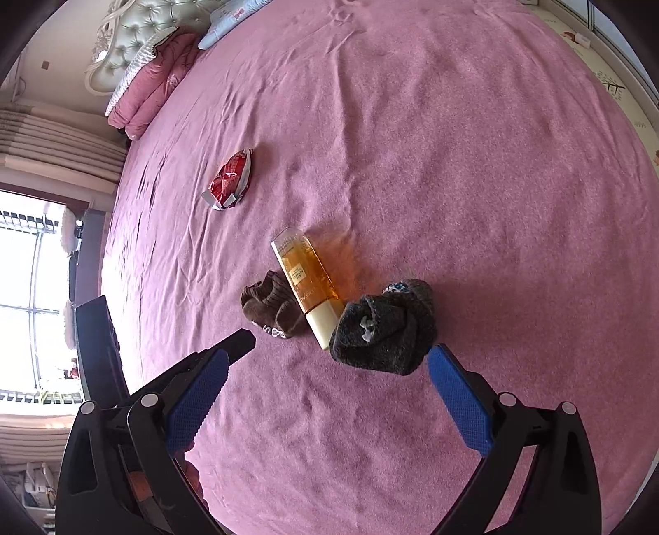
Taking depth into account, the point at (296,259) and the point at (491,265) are 16.7 cm apart.
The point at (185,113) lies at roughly 59.2 cm from the camera.
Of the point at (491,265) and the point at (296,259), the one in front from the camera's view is the point at (491,265).
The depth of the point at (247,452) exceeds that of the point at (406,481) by 10.9 cm.
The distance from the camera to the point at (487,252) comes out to 16.6 cm.
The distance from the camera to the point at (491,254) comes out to 16.5 cm.
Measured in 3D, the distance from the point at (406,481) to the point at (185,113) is 98.8 cm.
